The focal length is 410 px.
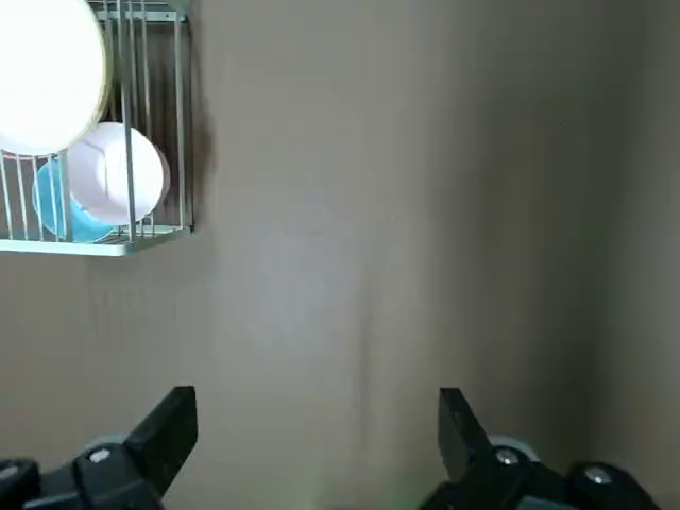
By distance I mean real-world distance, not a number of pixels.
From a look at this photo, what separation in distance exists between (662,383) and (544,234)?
29.5 cm

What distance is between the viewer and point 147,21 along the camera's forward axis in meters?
0.572

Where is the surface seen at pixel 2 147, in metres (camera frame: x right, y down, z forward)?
(-0.356, -0.119, 0.429)

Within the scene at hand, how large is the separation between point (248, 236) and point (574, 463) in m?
0.623

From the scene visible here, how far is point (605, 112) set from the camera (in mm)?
555

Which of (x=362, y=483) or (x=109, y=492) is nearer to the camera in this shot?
(x=109, y=492)

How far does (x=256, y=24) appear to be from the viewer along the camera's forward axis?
566 millimetres

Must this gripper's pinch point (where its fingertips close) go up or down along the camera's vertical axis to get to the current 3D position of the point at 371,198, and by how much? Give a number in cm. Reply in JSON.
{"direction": "up", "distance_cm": 14.1}

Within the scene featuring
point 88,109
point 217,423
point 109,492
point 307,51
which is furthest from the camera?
point 217,423

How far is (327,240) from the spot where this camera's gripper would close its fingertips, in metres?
0.462

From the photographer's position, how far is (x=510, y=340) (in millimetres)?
619

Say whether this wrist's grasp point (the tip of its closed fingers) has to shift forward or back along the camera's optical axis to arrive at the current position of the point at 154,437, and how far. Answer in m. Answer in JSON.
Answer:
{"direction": "back", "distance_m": 0.046}

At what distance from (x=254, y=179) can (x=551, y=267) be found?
0.452 meters

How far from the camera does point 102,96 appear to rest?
0.418 m

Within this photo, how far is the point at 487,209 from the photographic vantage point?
588 mm

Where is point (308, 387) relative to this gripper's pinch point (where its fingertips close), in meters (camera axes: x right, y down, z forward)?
(-0.044, 0.150, 0.497)

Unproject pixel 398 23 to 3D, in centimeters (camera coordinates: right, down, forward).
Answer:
(7.7, -32.1, 55.3)

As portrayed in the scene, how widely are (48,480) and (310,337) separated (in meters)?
0.547

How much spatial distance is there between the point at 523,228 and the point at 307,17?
1.383ft

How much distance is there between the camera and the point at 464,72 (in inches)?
22.00

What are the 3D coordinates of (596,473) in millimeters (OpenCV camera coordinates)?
(55, 46, 88)

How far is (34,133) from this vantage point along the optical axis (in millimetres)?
428

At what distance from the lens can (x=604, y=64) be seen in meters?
0.545

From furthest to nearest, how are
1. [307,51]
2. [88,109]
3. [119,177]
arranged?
[307,51] → [119,177] → [88,109]

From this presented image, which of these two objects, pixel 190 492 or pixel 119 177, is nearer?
pixel 119 177

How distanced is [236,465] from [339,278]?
1.205 feet
